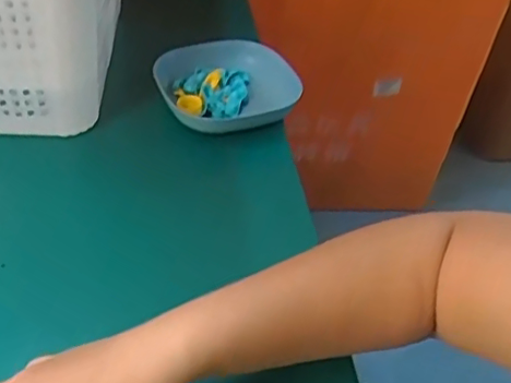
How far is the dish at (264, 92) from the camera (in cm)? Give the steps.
Endpoints: (163, 98), (295, 72)
Actual size: about 14.0 cm
Apparent size = sqrt((295 - 163)^2 + (98 - 72)^2) = 135 px
Focal length: about 620 px
Distance from the camera = focal length * actual size / apparent size = 620 * 14.0 / 135 = 64.3 cm
